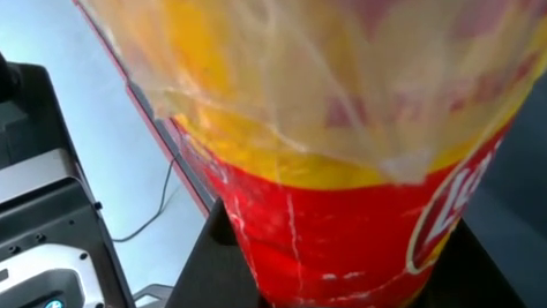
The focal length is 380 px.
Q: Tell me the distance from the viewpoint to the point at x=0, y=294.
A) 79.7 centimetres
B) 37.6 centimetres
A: B)
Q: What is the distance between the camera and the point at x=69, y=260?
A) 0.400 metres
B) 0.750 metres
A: A)
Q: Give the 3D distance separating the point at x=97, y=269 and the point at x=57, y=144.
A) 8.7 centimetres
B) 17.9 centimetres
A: B)
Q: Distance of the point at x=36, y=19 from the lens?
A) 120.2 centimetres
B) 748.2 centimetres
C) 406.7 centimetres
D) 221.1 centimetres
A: D)
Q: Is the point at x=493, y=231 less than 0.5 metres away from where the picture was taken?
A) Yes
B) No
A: A)
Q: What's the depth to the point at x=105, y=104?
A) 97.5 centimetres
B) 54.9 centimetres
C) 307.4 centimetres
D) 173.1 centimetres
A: D)
